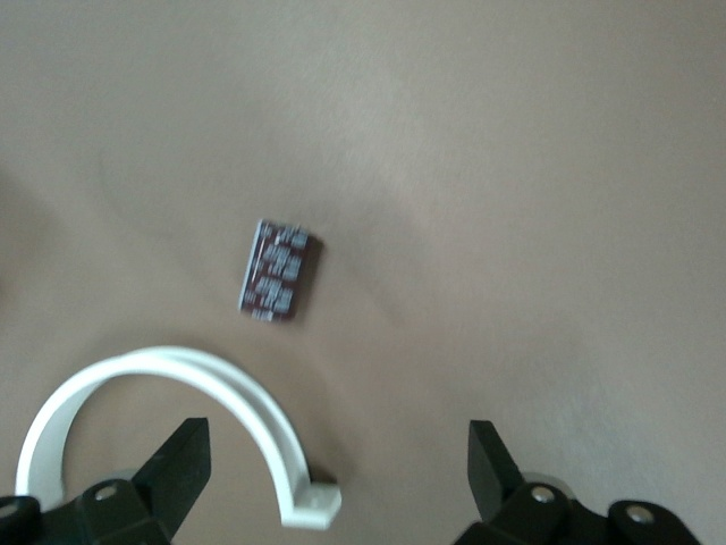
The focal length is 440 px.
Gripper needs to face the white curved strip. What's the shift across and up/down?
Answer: Left 1.9 centimetres, down 6.0 centimetres
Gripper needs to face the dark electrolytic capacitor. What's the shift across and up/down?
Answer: Left 3.1 centimetres, up 7.2 centimetres
